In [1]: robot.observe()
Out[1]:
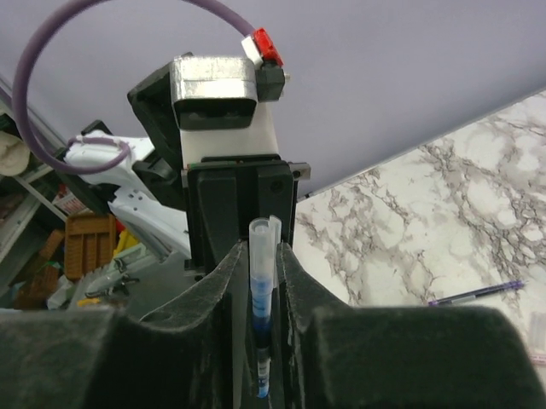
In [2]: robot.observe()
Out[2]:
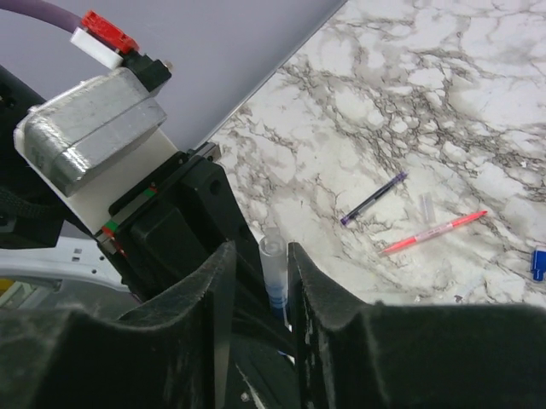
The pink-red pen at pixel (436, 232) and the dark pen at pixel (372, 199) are 10 cm apart.
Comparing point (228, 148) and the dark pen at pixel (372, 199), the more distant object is point (228, 148).
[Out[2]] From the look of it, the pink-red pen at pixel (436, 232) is 43 cm from the camera.
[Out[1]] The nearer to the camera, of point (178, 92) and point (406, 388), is point (406, 388).
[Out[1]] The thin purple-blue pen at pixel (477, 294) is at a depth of 44 cm.
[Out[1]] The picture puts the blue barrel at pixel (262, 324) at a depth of 18 cm.
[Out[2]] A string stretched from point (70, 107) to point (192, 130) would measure 63 cm.
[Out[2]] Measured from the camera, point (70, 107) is 11 cm away.
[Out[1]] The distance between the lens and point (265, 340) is 18 cm.
